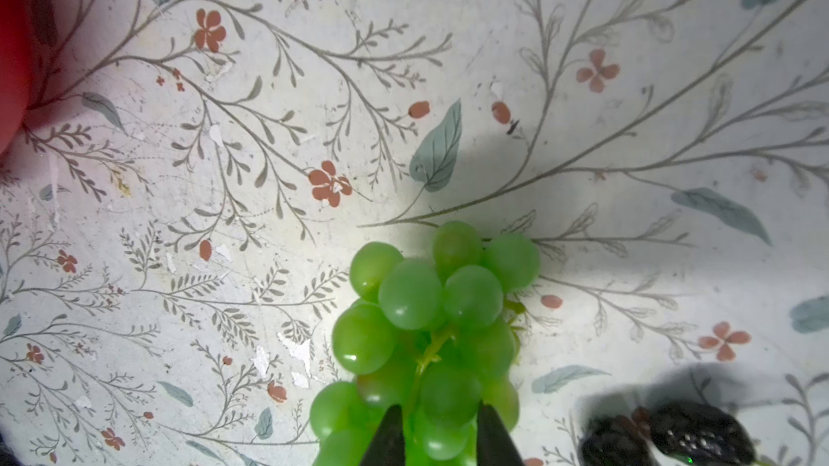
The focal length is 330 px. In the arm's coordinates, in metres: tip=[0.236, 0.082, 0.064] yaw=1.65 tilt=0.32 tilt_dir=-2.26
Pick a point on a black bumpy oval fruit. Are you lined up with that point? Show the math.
Black bumpy oval fruit: at (699, 435)
Spot straight below the gripper: (467, 326)
Gap right in the image: about 0.084 m
Gap up in the image: about -0.018 m
Image right, in the arm's axes = (cos(yaw), sin(yaw)) = (cos(1.65), sin(1.65)) = (-0.079, 0.997)
Image up, in the arm's axes = (-sin(yaw), cos(yaw)) = (-0.997, -0.079)
Move = gap right * image right + gap up * image up = 0.084 * (-0.079, 0.997) + (-0.018) * (-0.997, -0.079) = (0.011, 0.085) m
New position = tip + move = (0.236, 0.082) + (0.011, 0.085) = (0.247, 0.167) m
Length of the move = sqrt(0.011^2 + 0.085^2) = 0.086 m
Lined up (within 0.02 m)? 0.086 >= 0.02, so no
